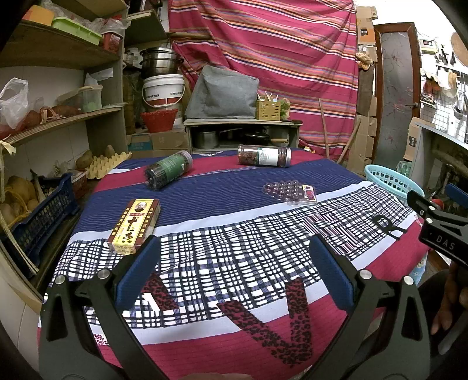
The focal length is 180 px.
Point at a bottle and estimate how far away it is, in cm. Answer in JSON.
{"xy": [249, 155], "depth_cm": 48.5}
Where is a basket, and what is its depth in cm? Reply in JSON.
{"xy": [161, 120], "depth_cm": 89.5}
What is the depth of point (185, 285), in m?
0.178
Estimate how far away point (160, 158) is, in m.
0.517
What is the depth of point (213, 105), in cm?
109.4
